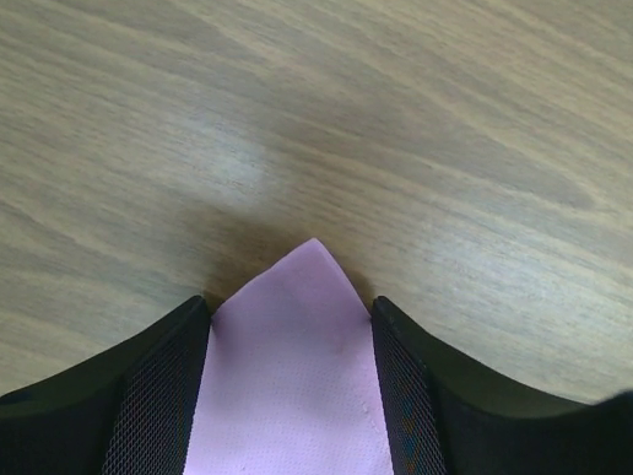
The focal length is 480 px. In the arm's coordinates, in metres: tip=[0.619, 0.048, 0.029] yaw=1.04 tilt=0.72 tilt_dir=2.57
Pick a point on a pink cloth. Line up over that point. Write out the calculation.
Pink cloth: pixel (288, 457)
Where the gripper would land: (286, 305)
Offset right in the picture ≈ 0.000 m
Offset up in the picture ≈ -0.055 m
Picture right, in the arm's axes = (cos(yaw), sin(yaw)) = (cos(1.04), sin(1.04)) = (0.506, 0.862)
Picture up, in the arm's axes = (-sin(yaw), cos(yaw)) = (-0.862, 0.506)
Move = offset right * picture right + offset up * picture up = 0.000 * (0.506, 0.862) + (-0.055) * (-0.862, 0.506) = (0.047, -0.028) m
Goal = tip + move = (0.619, 0.048) + (0.047, -0.028) = (0.666, 0.020) m
Length of the move = sqrt(0.047^2 + (-0.028)^2) = 0.055 m
Lined up to begin with (within 0.02 m)? 0.055 >= 0.02, so no
